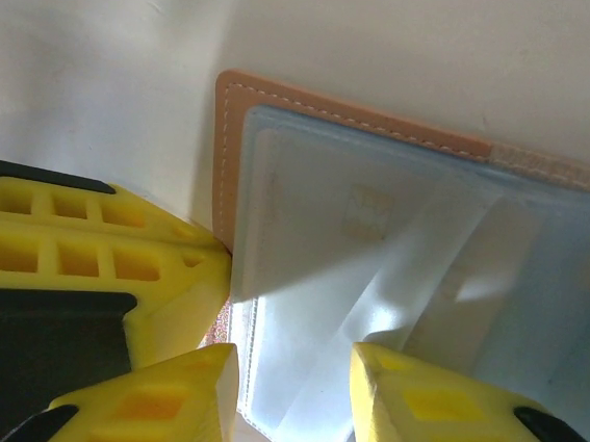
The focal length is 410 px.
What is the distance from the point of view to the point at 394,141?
7.7 centimetres

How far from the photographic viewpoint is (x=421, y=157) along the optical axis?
0.074 m

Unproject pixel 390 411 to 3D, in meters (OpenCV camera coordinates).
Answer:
(0.015, 0.029, 0.063)

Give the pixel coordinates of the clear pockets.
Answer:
(375, 229)

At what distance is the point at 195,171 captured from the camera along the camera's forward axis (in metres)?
0.109

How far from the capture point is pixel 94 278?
0.262 feet

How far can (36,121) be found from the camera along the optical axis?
14.2cm

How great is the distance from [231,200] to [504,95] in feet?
0.214

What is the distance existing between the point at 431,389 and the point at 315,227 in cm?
4.0

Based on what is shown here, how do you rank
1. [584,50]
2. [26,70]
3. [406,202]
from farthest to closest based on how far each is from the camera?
[26,70], [406,202], [584,50]

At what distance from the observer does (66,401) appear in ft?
0.212

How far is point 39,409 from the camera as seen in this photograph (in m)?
0.076

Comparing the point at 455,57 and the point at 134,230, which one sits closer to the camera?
the point at 455,57

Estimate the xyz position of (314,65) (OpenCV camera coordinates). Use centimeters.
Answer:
(0.4, -3.1, 8.1)

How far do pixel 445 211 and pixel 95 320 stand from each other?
66 millimetres

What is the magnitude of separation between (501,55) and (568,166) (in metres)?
0.021

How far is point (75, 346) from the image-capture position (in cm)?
7.3

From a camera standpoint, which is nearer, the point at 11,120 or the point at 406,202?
the point at 406,202
